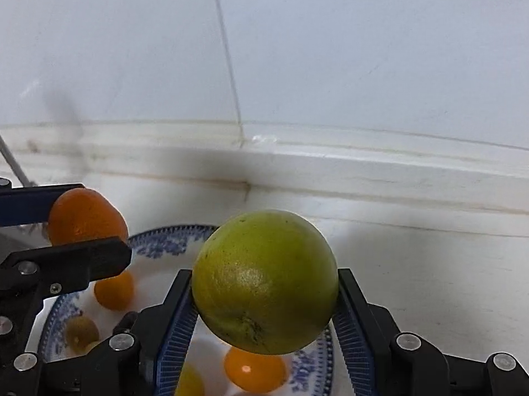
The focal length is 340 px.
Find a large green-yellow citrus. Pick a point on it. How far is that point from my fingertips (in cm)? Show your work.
Where the fingertips would meet: pixel (266, 279), depth ≈ 12.9 cm
Large green-yellow citrus: pixel (263, 277), depth ≈ 9.3 cm
Forward = object depth − fingertip depth = 9.3 − 12.9 = -3.6 cm
Right of the fingertips ≈ -0.1 cm
Down from the fingertips ≈ -1.1 cm
Distance = √(forward² + right² + down²) = √((-3.6)² + (-0.1)² + (-1.1)²) = 3.8 cm
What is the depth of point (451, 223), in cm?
26.2
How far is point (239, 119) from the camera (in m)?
0.291
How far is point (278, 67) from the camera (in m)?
0.247
